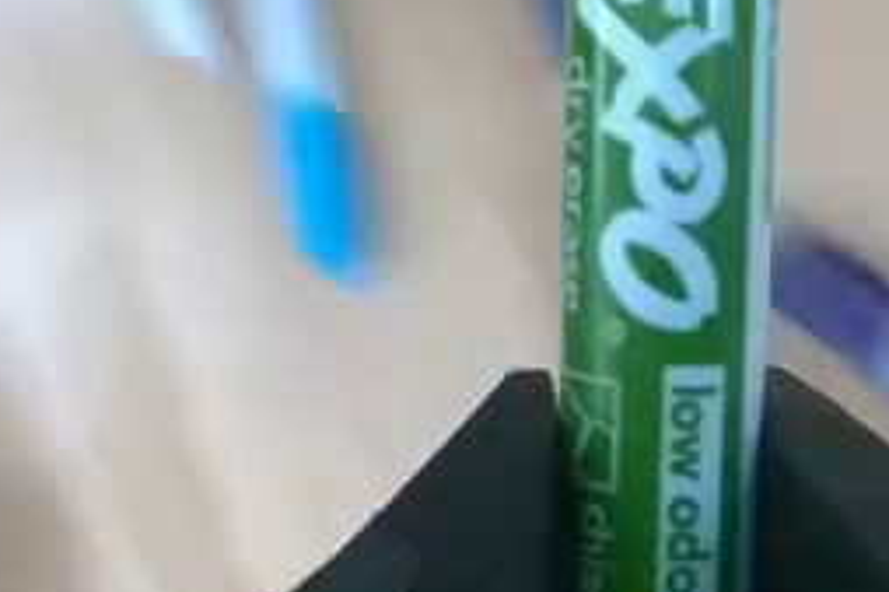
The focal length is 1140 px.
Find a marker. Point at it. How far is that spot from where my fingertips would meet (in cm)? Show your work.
Where the fingertips would meet: pixel (670, 427), depth ≈ 10.9 cm
Marker: pixel (673, 29), depth ≈ 7.9 cm
Forward = object depth − fingertip depth = 7.9 − 10.9 = -3.0 cm
Right of the fingertips ≈ -0.3 cm
Down from the fingertips ≈ -3.3 cm
Straight-line distance = √(forward² + right² + down²) = √((-3.0)² + (-0.3)² + (-3.3)²) = 4.5 cm
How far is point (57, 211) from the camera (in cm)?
28.8
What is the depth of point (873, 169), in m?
0.193
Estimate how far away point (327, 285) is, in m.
0.247
